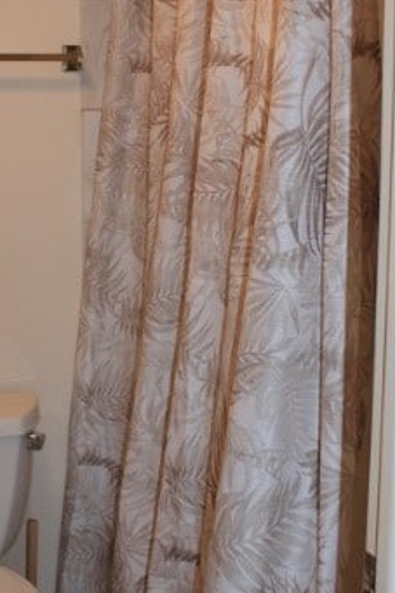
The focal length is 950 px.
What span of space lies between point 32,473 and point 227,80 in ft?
3.78

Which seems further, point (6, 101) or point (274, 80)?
point (6, 101)

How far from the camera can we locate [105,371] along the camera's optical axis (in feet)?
7.50

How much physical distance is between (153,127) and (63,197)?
38cm

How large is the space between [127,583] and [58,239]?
83 centimetres

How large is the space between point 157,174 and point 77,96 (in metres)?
0.40

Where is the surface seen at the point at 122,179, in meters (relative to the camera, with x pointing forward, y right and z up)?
(2.21, -0.18, 0.27)

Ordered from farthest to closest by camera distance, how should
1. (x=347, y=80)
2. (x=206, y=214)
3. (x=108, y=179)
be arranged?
(x=108, y=179)
(x=206, y=214)
(x=347, y=80)

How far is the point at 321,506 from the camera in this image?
58.1 inches

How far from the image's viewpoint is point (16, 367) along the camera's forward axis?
2.35 metres

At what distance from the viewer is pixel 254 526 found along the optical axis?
5.10 feet

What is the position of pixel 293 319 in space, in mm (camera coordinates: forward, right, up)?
(1518, 150, -35)

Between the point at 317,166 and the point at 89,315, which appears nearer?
the point at 317,166

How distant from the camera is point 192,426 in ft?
5.86

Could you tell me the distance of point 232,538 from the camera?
1.57 meters

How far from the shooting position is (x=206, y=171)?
174 cm

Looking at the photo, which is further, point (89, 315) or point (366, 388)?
point (89, 315)

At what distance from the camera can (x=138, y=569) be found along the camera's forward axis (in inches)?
80.4

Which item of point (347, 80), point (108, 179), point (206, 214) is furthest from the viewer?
point (108, 179)

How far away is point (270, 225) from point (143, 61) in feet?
2.64

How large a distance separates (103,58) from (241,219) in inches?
33.8

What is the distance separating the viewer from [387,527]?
1.00m

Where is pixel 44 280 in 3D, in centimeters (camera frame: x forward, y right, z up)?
(234, -38, 4)
